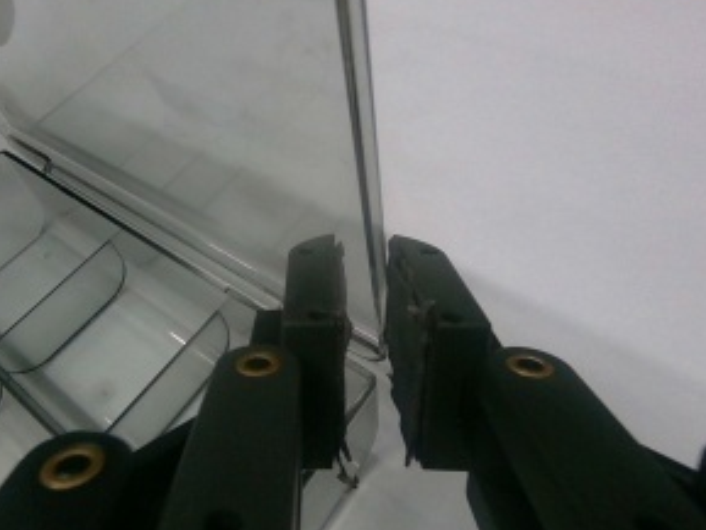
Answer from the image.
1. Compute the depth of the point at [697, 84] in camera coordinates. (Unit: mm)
264 millimeters
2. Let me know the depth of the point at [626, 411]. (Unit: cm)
17.2 centimeters
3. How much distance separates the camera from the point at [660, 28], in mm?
293 millimeters
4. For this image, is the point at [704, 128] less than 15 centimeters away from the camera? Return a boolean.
false
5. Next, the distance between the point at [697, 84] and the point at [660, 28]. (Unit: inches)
2.0 inches
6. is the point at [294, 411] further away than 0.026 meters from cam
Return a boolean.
true
